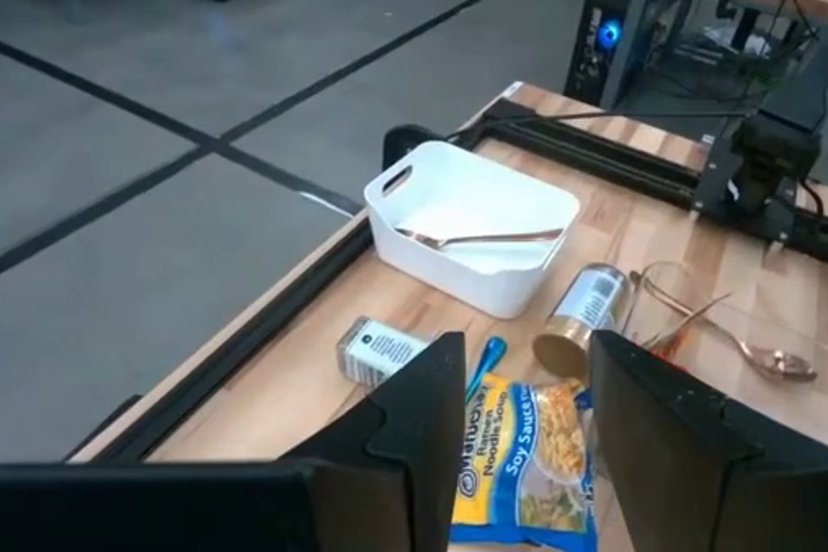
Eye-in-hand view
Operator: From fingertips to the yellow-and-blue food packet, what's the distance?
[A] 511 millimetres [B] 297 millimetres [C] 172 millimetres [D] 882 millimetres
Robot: [B]
